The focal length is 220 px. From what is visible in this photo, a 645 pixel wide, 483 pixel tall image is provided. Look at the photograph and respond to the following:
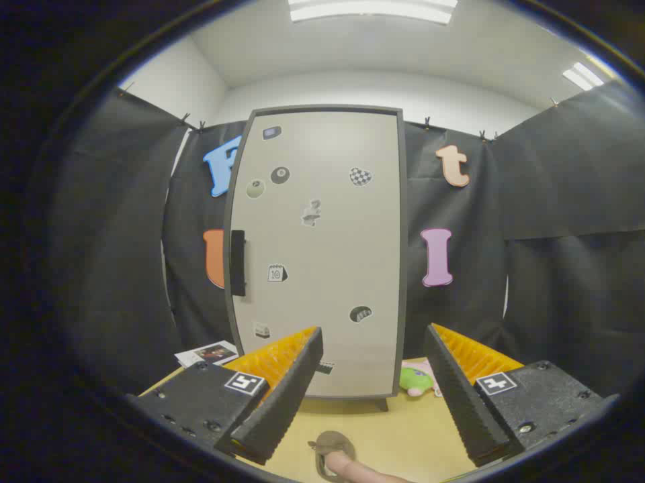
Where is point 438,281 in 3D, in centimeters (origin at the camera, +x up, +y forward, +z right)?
(-21.5, 87.9, 52.5)

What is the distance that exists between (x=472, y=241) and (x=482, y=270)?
17.6cm

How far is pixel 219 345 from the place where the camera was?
2.200 feet

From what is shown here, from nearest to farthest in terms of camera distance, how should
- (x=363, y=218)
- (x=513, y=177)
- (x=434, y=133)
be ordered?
(x=363, y=218), (x=513, y=177), (x=434, y=133)

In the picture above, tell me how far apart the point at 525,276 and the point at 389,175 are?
2.697 feet

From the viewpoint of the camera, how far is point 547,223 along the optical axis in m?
0.476

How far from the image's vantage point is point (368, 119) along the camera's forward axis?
444mm

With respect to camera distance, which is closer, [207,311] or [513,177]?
[513,177]

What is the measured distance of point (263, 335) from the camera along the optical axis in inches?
17.29

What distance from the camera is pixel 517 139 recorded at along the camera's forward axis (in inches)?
22.71

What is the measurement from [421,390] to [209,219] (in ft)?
3.915

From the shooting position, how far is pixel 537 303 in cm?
51.0

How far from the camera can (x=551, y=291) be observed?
17.29 inches

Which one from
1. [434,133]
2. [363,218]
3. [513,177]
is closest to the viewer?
[363,218]

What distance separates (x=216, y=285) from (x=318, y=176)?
804mm

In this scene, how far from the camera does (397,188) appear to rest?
1.383 ft

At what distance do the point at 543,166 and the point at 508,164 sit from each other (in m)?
0.246

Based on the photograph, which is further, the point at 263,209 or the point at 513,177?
the point at 513,177

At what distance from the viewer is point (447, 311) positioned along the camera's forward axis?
86.3 centimetres

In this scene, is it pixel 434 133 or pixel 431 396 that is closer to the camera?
pixel 431 396

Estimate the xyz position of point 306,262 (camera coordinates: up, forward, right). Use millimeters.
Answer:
(-48, 434, -34)

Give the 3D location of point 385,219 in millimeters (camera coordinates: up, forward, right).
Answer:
(51, 420, 126)

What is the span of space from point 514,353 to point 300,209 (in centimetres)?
116.0
